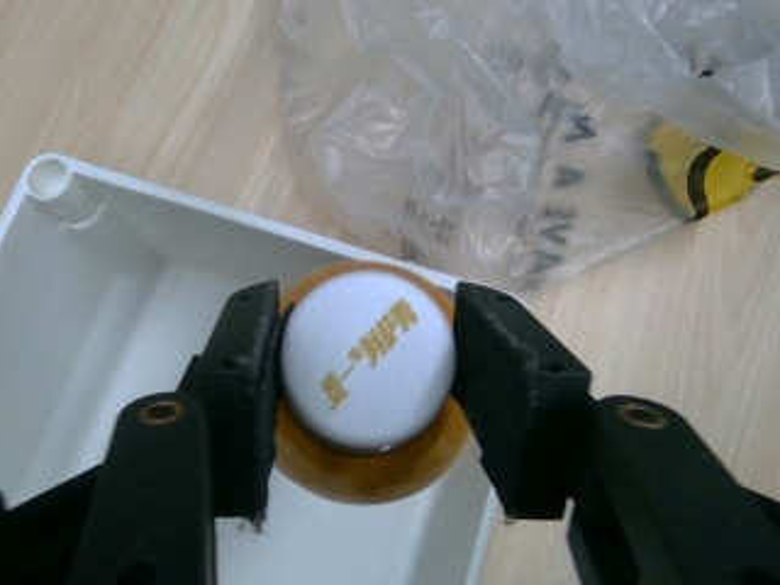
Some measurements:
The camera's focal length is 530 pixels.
<question>Which one is closer up, the smooth white tray or the white cap?
(A) the smooth white tray
(B) the white cap</question>
<answer>B</answer>
<question>Determine the physical width of the white cap.
(A) 6.3 cm
(B) 3.0 cm
(C) 13.2 cm
(D) 1.4 cm</question>
<answer>B</answer>
